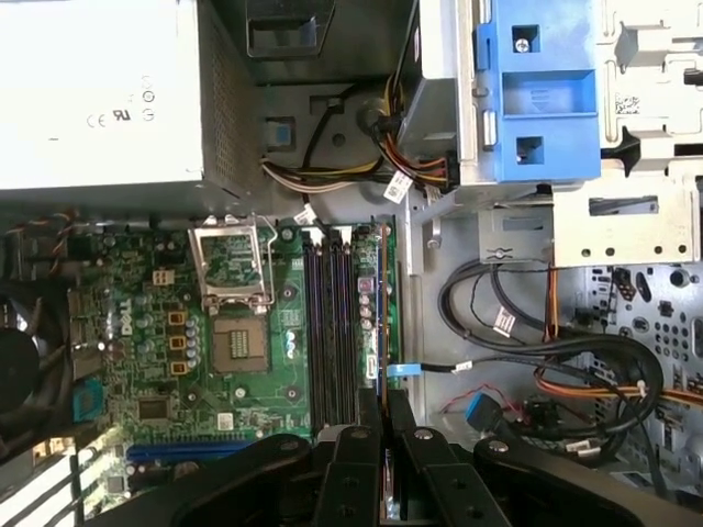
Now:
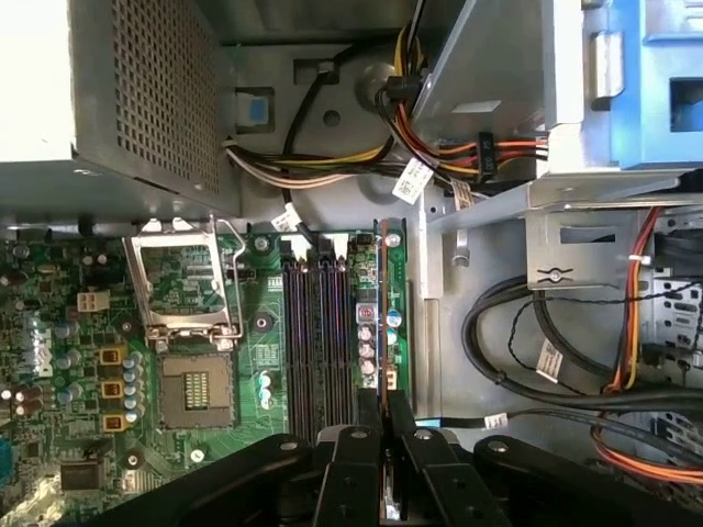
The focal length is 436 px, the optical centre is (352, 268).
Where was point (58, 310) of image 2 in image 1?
[136, 284]
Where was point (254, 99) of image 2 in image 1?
[280, 126]
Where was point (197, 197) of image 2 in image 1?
[248, 199]
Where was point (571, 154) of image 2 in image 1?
[472, 175]
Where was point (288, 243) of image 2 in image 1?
[307, 233]
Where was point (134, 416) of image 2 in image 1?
[194, 363]
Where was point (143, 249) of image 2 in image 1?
[201, 238]
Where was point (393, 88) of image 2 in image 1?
[382, 124]
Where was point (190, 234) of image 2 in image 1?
[237, 227]
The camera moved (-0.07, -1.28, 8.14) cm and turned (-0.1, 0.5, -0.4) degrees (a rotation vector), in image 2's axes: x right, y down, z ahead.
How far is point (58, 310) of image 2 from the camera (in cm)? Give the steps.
Match in image 1: (136, 284)
Lens distortion: small
With the camera's turn undone = (136, 284) rotated by (0.1, -0.5, 0.4) degrees = (131, 282)
Disparity in x = 131 - 58 = 73 px
Pixels from centre = 131 - 352 = -221 px
Depth = (focal length × move right - pixels from centre × move ahead) / disparity = (436 × (-0.07) - (-221) × 8.14) / 73 = (-30.52 - (-1798.94)) / 73 = 1768.42 / 73 = 24.2 cm
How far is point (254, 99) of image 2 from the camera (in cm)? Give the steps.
Match in image 1: (280, 126)
Lens distortion: small
With the camera's turn undone = (280, 126) rotated by (0.1, -0.5, 0.4) degrees = (277, 124)
Disparity in y = 124 - 99 = 25 px
Pixels from centre = 124 - 268 = -144 px
Depth = (focal length × move down - pixels from centre × move ahead) / disparity = (436 × (-1.28) - (-144) × 8.14) / 25 = (-558.08 - (-1172.16)) / 25 = 614.08 / 25 = 24.6 cm
